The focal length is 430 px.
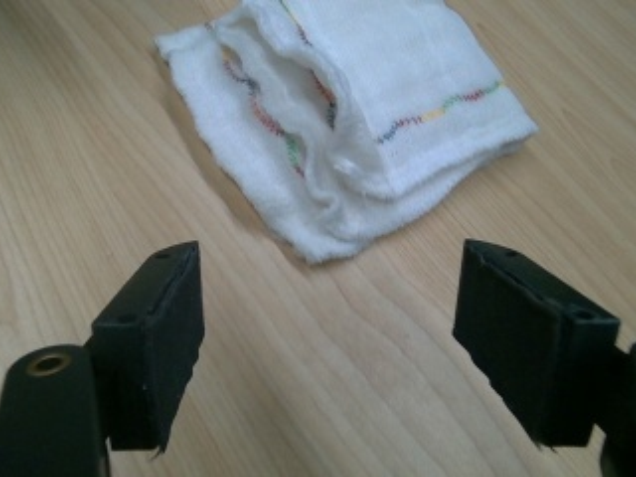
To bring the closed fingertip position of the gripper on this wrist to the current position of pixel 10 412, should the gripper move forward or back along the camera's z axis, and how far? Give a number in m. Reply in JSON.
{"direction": "back", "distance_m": 0.060}

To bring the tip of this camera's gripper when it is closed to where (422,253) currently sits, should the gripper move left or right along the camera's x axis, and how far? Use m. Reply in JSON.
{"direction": "right", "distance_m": 0.044}

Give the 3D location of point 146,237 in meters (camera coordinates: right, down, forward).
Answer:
(-0.067, 0.000, 0.165)

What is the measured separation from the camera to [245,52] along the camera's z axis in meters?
0.195

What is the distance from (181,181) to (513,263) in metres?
0.135

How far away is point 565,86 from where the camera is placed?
10.80 inches

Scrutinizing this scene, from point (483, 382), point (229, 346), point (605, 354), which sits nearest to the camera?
point (605, 354)

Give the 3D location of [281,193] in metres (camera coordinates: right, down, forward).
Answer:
(-0.015, -0.018, 0.176)

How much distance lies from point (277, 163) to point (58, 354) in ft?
0.422

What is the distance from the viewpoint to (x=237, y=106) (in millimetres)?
188

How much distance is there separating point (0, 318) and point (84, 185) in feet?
0.188

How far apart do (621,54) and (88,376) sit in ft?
1.219

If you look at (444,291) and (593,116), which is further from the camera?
(593,116)

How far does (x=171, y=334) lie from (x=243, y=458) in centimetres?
8.7

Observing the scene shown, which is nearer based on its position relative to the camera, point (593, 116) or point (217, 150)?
point (217, 150)

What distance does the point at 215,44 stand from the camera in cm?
19.8

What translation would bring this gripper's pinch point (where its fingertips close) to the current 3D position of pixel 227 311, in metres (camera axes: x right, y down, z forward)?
(-0.037, 0.021, 0.049)

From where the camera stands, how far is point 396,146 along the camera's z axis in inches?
7.82

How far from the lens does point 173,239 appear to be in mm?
168

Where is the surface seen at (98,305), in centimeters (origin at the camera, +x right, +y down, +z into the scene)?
(-7.9, 2.4, 15.0)

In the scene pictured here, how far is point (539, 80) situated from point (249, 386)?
24.8 cm

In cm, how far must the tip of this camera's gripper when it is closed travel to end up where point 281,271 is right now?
6.4

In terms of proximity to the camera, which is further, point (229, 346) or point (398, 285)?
point (398, 285)

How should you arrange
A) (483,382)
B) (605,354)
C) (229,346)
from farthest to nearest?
(483,382) > (229,346) > (605,354)

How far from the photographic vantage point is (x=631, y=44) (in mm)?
312

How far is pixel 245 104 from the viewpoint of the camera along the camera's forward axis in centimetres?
19.0

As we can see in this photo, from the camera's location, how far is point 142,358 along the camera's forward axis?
65mm
